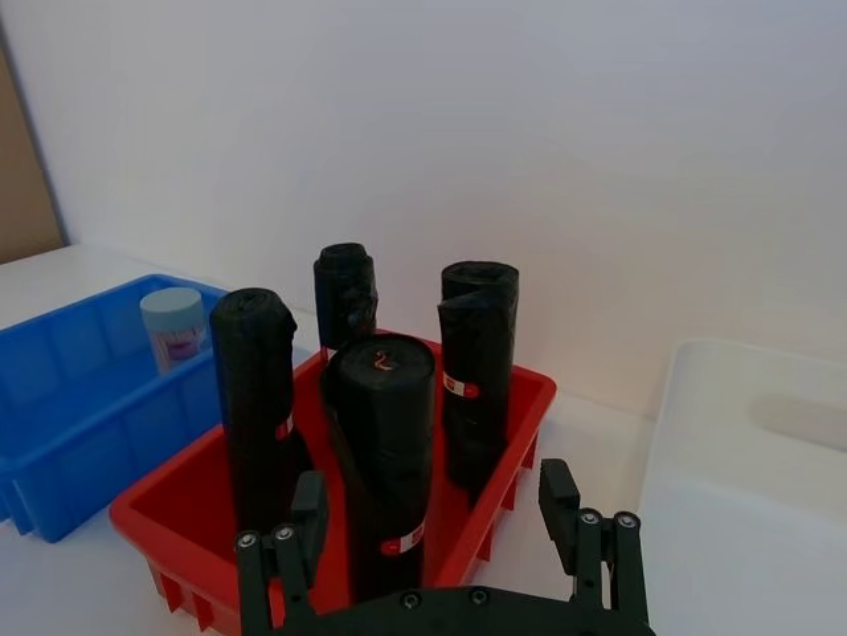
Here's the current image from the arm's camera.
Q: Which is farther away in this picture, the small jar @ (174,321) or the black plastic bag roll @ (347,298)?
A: the small jar
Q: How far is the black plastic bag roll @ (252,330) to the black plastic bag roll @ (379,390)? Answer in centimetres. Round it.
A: approximately 8 cm
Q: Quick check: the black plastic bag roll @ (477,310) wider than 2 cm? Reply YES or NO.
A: YES
